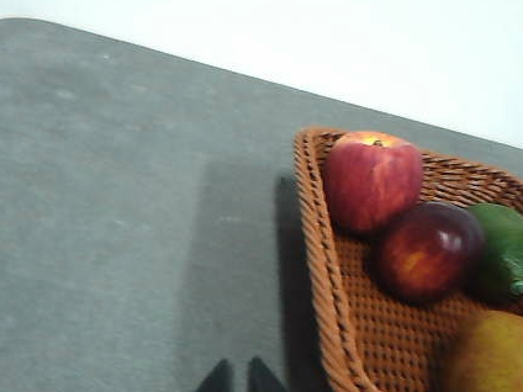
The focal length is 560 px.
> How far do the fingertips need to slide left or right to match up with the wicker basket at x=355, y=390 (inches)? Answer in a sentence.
Laterally, the wicker basket at x=355, y=390 lies away from the gripper tips by 1.6 in to the right.
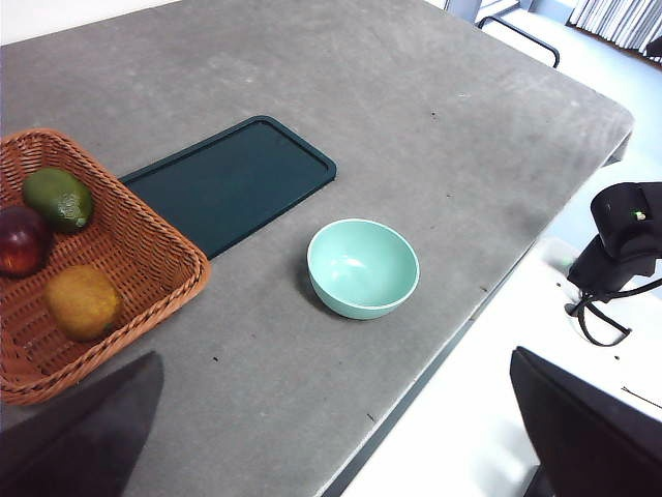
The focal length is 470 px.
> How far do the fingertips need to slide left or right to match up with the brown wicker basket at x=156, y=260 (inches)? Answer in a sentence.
Laterally, the brown wicker basket at x=156, y=260 lies away from the gripper tips by 7.3 in to the left.
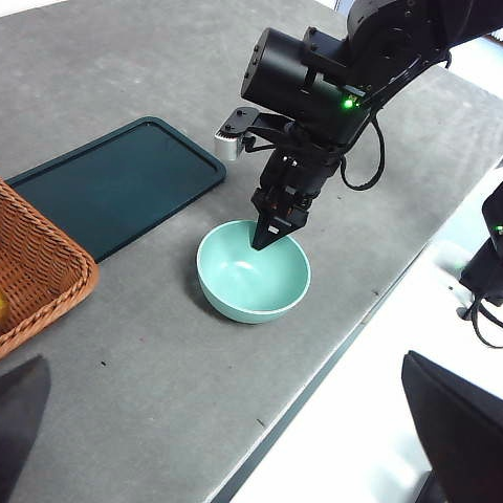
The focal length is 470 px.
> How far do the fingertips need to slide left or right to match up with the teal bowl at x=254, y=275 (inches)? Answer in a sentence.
Laterally, the teal bowl at x=254, y=275 lies away from the gripper tips by 1.1 in to the right.
